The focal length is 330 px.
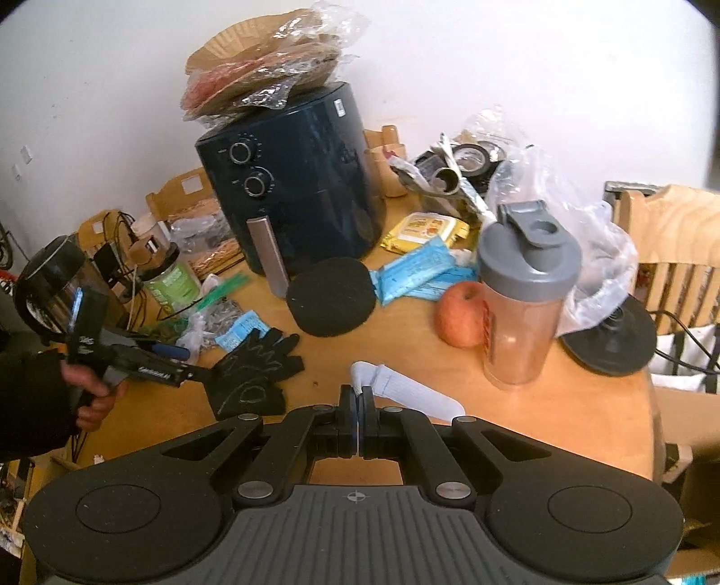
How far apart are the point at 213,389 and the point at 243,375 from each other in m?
0.052

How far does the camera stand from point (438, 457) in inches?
2.73

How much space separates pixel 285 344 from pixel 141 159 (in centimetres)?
91.0

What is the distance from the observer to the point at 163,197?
0.899 meters

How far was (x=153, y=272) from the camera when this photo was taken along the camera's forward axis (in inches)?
20.70

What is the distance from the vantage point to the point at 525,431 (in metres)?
0.303

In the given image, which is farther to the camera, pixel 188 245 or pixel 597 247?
pixel 188 245

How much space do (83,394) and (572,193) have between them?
645 mm

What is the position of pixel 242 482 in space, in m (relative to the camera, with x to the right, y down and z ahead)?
(-0.022, 0.033, 0.058)

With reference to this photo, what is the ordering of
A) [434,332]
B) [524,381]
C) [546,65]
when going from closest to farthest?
1. [524,381]
2. [434,332]
3. [546,65]

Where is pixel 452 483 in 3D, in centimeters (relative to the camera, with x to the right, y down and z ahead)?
(1.9, 3.4, 5.9)

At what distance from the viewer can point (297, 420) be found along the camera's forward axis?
91 mm

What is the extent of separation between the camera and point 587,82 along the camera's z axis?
0.491 meters

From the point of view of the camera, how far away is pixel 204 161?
1.470 feet

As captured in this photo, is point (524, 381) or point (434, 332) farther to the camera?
point (434, 332)

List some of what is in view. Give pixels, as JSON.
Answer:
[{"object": "white sock", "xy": [404, 389]}]

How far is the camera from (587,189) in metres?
0.677

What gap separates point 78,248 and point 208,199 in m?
0.394
